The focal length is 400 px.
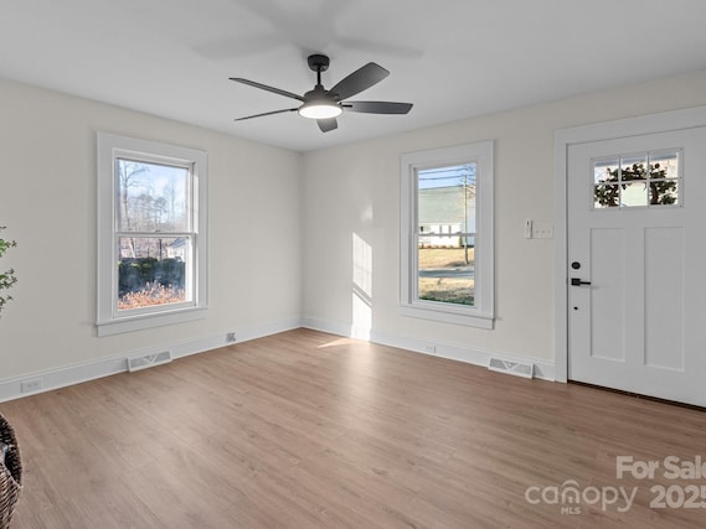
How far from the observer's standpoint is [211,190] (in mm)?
4765

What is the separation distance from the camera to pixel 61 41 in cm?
264

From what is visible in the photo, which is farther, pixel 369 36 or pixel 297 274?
pixel 297 274

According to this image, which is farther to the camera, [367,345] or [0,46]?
[367,345]

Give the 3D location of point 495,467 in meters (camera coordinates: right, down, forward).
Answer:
(0.83, 1.19, 2.37)

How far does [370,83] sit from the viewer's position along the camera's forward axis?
2588mm

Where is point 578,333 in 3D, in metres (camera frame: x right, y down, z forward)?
(2.05, 0.63, 3.69)

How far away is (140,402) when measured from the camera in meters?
3.27

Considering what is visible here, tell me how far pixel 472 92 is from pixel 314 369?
3.02 meters

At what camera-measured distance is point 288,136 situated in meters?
4.99

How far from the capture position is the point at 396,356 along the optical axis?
15.0 feet

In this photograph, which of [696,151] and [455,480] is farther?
[696,151]

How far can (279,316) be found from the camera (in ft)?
18.7

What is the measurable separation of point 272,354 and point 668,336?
3.74 m

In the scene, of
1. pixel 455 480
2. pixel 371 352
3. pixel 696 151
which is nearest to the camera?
pixel 455 480

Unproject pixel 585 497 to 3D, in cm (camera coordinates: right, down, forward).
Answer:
(121, 122, 211)

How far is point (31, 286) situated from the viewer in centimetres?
341

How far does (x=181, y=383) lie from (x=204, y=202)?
6.81ft

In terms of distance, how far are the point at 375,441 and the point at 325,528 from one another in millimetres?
846

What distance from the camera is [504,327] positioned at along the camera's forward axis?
4.14 m

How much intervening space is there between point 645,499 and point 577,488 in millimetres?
321

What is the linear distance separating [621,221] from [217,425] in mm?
3654

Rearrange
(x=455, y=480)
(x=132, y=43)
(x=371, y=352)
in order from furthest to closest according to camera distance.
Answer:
(x=371, y=352), (x=132, y=43), (x=455, y=480)
